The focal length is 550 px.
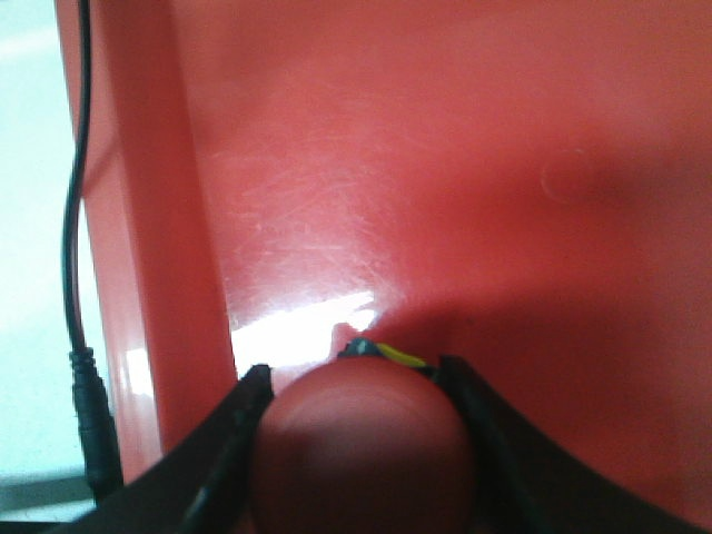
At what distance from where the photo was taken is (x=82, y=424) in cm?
17.3

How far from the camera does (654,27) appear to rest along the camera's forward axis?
168 millimetres

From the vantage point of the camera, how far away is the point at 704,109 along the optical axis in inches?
6.49

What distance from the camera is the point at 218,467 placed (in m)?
0.075

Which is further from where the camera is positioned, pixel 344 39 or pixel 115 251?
pixel 344 39

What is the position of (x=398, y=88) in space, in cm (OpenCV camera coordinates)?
(1.5, -5.3, 17.7)

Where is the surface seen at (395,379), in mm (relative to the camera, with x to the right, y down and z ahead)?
(7, 21, 91)

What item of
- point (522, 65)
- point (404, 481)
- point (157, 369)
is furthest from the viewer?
point (522, 65)

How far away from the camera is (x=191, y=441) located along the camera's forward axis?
8.3 centimetres

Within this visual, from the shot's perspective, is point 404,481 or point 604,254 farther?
point 604,254

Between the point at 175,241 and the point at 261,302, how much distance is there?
33 mm

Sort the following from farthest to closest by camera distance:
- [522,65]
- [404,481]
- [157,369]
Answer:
[522,65], [157,369], [404,481]

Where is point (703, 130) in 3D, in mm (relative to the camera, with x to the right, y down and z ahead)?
(104, -37, 164)

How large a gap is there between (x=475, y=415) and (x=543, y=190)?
101 millimetres

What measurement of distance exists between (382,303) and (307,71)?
0.262ft

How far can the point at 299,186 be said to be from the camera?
0.179m

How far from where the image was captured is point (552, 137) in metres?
0.170

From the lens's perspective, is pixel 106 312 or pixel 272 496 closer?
pixel 272 496

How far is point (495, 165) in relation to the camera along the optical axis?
0.172 m

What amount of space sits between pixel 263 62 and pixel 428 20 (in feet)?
0.183

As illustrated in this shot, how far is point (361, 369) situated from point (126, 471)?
0.093 m

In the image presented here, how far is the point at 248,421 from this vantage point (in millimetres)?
89

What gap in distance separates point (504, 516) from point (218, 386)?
0.390 ft
